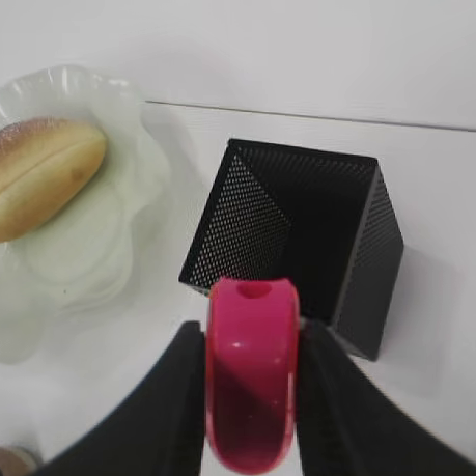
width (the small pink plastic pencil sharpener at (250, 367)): 0.019 m
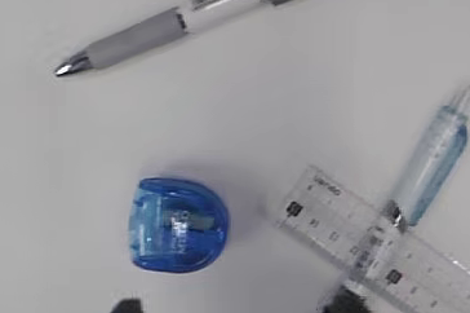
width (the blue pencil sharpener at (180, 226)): 0.040 m
